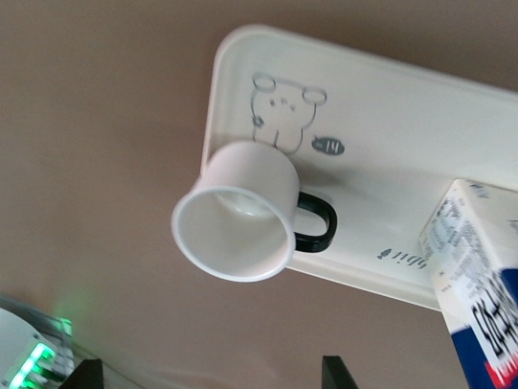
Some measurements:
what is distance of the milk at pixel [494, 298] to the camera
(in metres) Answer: ~0.228 m
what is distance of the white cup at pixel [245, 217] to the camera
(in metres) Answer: ~0.376 m
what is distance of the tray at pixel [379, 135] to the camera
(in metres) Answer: ~0.297 m
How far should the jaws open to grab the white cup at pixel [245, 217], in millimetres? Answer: ~89 mm
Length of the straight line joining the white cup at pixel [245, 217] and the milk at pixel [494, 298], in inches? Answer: ~8.6 in
